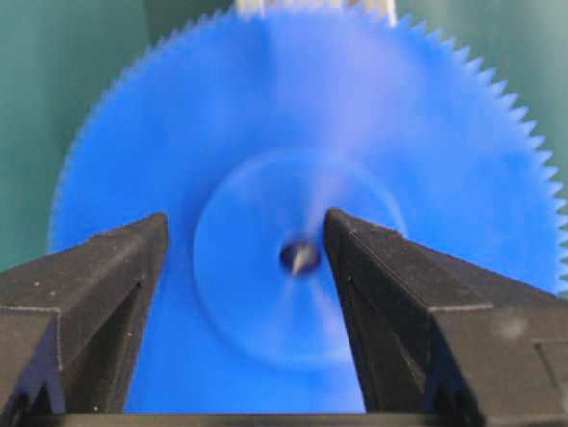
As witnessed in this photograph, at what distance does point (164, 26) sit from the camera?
0.24 meters

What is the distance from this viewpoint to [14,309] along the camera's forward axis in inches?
3.74

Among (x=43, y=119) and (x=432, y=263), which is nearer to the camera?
(x=432, y=263)

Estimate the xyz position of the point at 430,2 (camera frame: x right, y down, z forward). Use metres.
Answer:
(0.054, -0.078, 0.226)

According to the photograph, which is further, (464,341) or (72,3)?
(72,3)

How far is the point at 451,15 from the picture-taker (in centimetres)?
22.8

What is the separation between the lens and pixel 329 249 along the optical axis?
6.71 inches

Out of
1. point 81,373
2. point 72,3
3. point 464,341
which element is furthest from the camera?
point 72,3

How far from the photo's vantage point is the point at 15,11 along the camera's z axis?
24.6cm

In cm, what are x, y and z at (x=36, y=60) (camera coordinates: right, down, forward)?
(-10.3, -6.3, 24.9)

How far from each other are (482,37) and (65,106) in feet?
0.55

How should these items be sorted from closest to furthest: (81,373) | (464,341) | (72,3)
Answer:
1. (464,341)
2. (81,373)
3. (72,3)

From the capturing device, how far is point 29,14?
0.807 ft

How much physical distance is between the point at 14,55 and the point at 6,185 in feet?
0.18

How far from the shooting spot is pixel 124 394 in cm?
13.3

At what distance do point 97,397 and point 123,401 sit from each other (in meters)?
0.01

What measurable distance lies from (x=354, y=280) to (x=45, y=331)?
74 mm

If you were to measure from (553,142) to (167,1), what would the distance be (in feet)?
0.52

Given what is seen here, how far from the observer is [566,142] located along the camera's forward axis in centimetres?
23.4

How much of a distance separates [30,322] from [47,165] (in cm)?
17.9

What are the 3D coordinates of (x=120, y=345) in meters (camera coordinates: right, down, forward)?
(-0.035, 0.029, 0.132)

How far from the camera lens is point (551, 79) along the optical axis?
231 millimetres

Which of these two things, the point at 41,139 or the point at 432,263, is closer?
the point at 432,263
